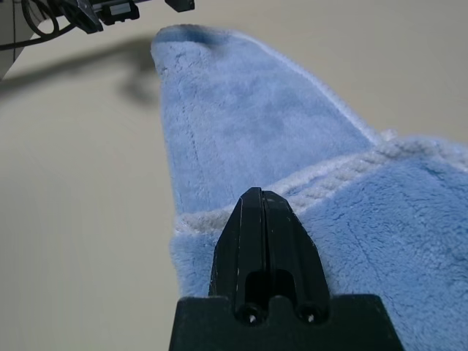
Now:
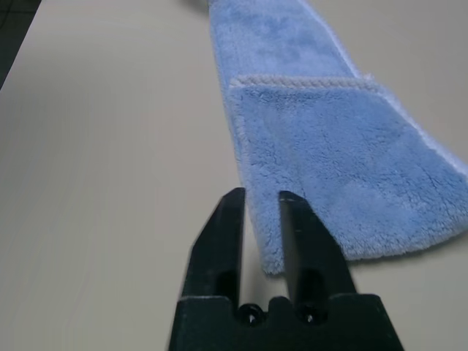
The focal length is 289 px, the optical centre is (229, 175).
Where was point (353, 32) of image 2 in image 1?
[346, 76]
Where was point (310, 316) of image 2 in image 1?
on the gripper
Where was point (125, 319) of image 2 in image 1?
out of view
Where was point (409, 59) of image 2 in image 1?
[434, 96]
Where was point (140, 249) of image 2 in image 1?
out of view
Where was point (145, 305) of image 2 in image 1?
out of view
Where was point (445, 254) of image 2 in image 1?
out of view
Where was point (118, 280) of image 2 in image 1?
out of view
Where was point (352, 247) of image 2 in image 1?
out of view
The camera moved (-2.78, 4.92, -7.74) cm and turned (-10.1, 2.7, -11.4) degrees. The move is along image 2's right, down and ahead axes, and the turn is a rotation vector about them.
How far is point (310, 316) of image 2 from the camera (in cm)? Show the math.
Same point in image 1: it moves with the camera, so can't triangulate
Depth ~ 6.7 cm
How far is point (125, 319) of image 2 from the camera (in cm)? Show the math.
Same point in image 1: out of view, so can't triangulate
Depth ~ 13.8 cm
